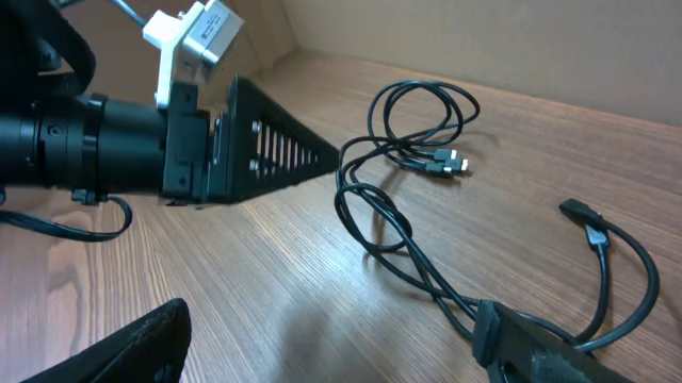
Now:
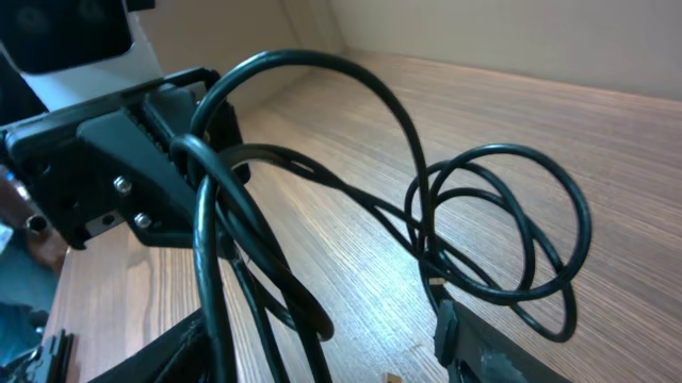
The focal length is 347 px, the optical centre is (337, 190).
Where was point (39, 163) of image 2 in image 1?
moved
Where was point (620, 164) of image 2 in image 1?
[574, 173]
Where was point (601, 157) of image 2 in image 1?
[557, 167]
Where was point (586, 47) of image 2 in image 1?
[538, 59]
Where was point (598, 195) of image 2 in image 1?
[557, 203]
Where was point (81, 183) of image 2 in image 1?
moved
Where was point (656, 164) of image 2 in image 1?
[606, 174]
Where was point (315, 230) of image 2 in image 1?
[274, 243]
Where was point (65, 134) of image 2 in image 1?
moved
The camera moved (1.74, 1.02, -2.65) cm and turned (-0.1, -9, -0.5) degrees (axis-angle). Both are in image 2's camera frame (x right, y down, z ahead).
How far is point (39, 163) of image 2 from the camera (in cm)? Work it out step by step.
Match in image 1: it moved, so can't triangulate
Depth by eye ≈ 13.7 cm
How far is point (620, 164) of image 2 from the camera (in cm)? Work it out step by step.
Match in image 1: (574, 173)
Lens distortion: small
With the camera's turn undone = (574, 173) rotated by (0.1, 9, 0.5) degrees = (665, 173)
Shift in x = 665 − 620 = 45 px
Pixels from centre = 665 − 337 = 328 px
Depth = (focal length × move right − pixels from centre × move ahead) / shift = (347 × 1.74 − 328 × (-2.65)) / 45 = (603.78 − (-869.2)) / 45 = 1472.98 / 45 = 32.7 cm
